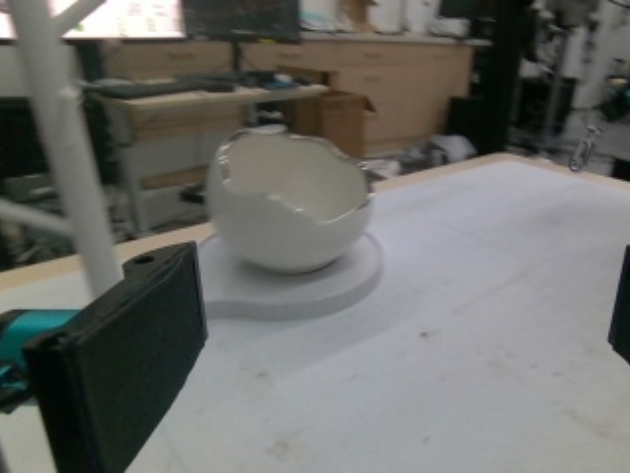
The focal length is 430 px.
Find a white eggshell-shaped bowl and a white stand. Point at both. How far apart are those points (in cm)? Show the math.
White eggshell-shaped bowl: at (264, 215), depth: about 29.8 cm
White stand: at (249, 292), depth: about 32.3 cm
Gap in the image plane: about 5.9 cm
Depth gap = 32.3 - 29.8 = 2.5 cm
Straight-line distance = sqrt(gap in the image plane^2 + depth gap^2) = sqrt(5.9^2 + 2.5^2) = 6.4 cm
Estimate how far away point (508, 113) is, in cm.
151.5
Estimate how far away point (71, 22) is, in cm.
21.6
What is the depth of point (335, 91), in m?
2.40
